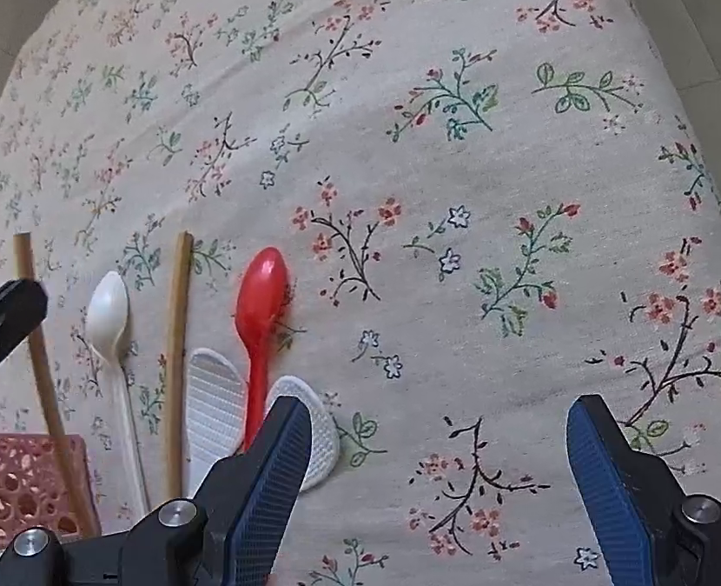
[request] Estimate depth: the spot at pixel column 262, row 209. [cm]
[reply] 25.5
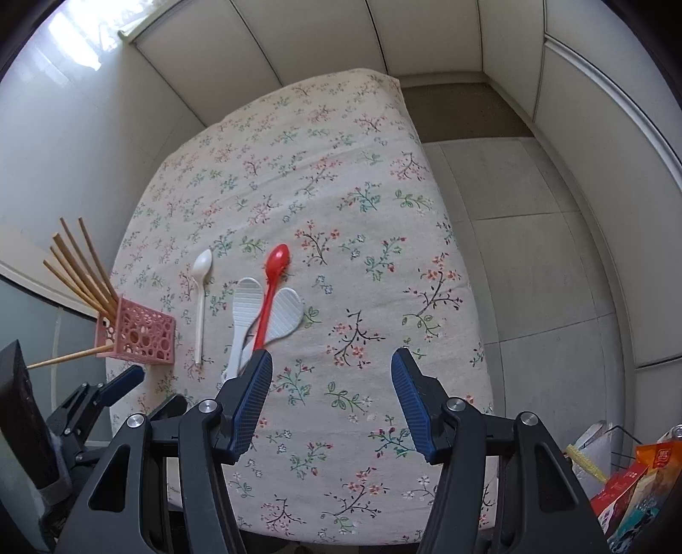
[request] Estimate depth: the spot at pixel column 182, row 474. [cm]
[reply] 4.5
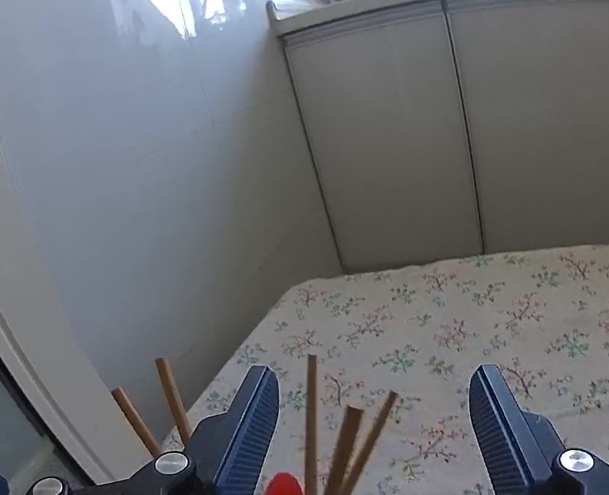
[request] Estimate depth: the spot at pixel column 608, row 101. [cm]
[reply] 77.2
